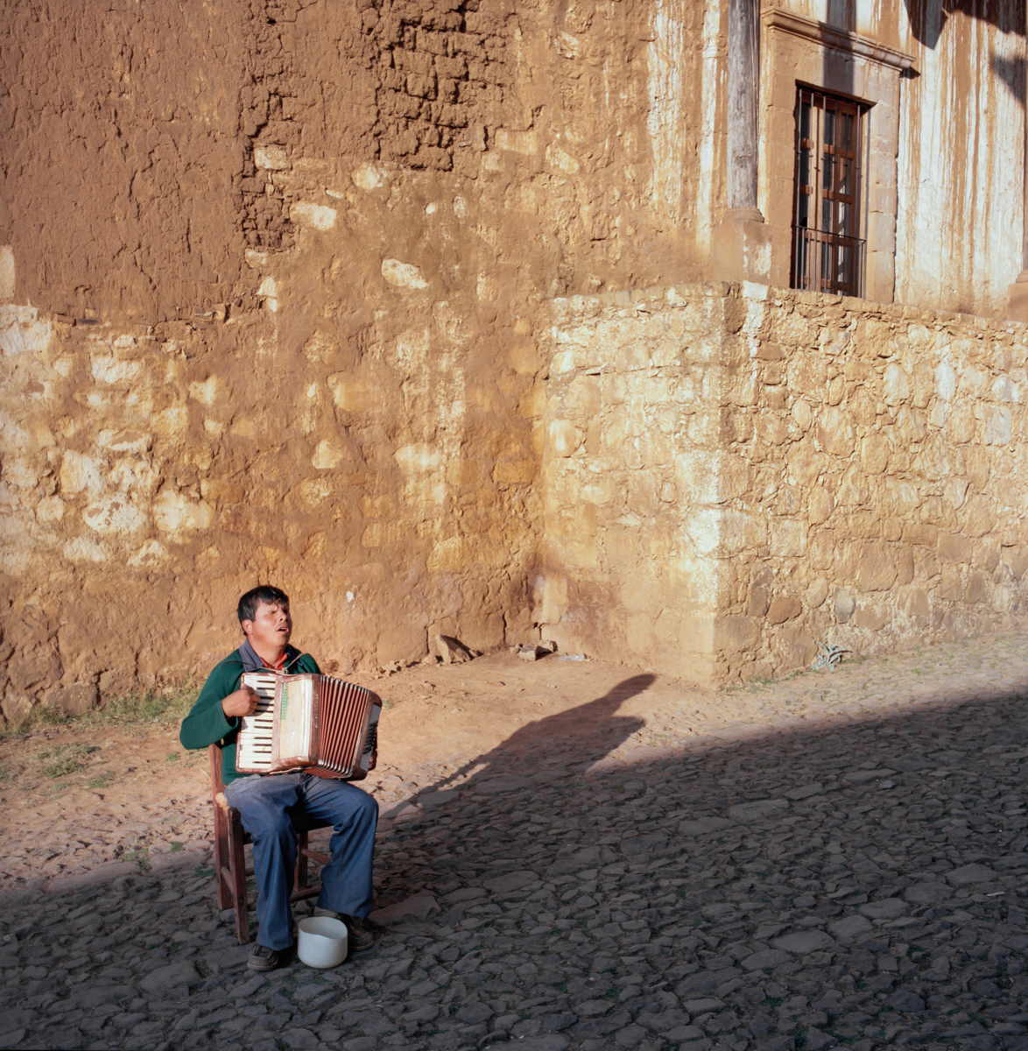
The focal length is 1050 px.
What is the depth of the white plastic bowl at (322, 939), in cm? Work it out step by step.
Edge pixels: (322, 916), (322, 968)
True size: about 15.1 cm
Size in the image = 968 - 916 = 52 px
Distance from the camera = focal length * true size / size in the image = 1050 * 15.1 / 52 = 304.9 cm
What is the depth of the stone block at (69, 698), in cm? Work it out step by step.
Edge pixels: (41, 700), (97, 700)
True size: about 29.3 cm
Size in the image = 97 - 41 = 56 px
Distance from the camera = focal length * true size / size in the image = 1050 * 29.3 / 56 = 549.4 cm
